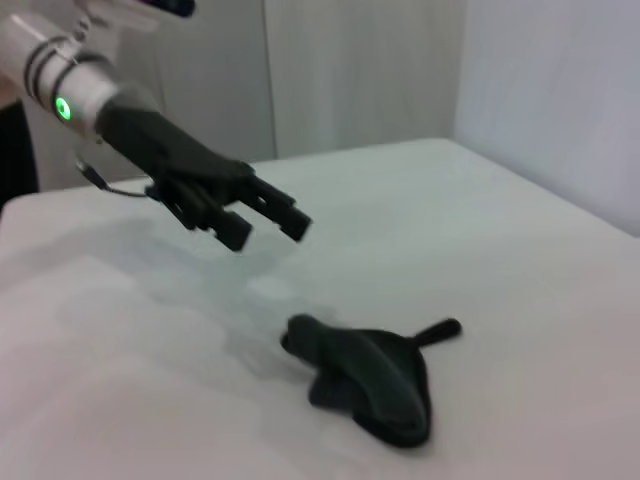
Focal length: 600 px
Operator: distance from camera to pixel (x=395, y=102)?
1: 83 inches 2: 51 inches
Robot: 2
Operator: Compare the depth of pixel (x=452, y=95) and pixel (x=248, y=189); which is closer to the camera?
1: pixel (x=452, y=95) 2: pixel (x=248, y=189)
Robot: 2
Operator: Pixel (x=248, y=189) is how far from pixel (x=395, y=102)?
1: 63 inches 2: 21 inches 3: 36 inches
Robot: 3
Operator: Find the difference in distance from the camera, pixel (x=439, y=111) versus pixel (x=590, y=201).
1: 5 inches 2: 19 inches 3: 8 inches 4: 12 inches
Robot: 2
